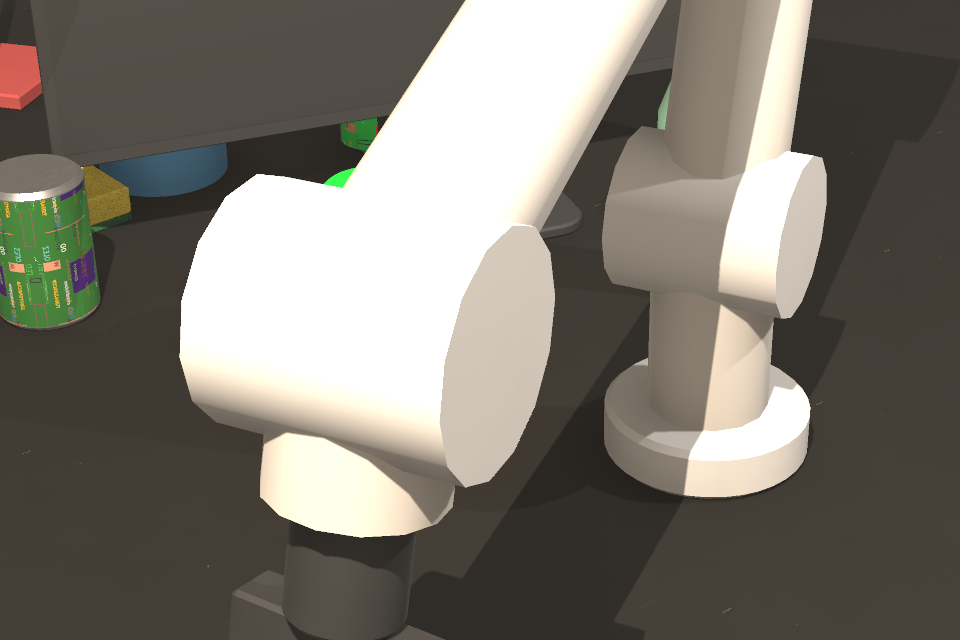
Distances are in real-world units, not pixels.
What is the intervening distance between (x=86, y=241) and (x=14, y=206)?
0.06 metres

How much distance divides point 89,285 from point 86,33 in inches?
7.14

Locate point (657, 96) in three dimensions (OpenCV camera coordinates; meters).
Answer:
(0.162, -0.204, 1.719)

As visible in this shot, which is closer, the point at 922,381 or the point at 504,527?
the point at 504,527

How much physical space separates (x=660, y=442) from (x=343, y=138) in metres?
0.57

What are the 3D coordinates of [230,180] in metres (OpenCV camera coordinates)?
(-0.209, -0.117, 1.581)

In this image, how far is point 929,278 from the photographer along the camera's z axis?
4.627 feet

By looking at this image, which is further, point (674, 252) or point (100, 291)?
point (100, 291)

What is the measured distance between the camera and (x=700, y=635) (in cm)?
105.4

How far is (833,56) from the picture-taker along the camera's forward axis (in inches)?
70.70

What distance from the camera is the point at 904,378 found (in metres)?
1.29

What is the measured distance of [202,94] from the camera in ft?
4.60

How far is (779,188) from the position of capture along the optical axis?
108.3 cm

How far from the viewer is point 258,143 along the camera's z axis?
1.65m

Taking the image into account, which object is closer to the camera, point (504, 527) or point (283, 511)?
point (283, 511)

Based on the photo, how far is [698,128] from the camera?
109.5 cm

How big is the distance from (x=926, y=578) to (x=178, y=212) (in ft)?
2.32

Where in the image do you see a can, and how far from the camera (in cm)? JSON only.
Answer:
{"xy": [45, 243], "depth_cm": 132.9}
